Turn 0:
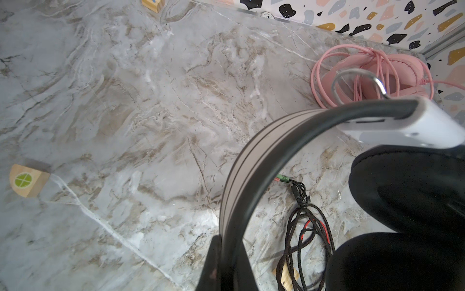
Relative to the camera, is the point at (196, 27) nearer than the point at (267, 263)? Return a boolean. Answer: false
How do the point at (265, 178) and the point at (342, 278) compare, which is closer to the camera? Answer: the point at (265, 178)
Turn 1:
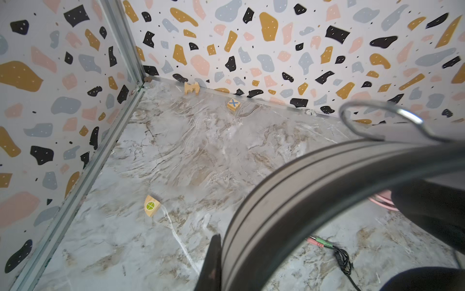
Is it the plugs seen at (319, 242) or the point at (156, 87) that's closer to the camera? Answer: the plugs seen at (319, 242)
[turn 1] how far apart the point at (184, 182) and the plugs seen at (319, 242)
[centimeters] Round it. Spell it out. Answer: thirty-two centimetres
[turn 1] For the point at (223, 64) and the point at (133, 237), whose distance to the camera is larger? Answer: the point at (223, 64)
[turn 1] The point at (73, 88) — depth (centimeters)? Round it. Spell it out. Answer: thirty-five centimetres
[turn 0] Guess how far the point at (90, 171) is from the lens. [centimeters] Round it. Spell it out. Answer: twenty-two centimetres
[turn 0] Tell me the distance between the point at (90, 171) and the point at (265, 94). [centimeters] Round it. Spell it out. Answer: thirty-two centimetres
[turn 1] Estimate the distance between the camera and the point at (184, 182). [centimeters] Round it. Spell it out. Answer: thirty-seven centimetres
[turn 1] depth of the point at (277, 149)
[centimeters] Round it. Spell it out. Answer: forty-five centimetres
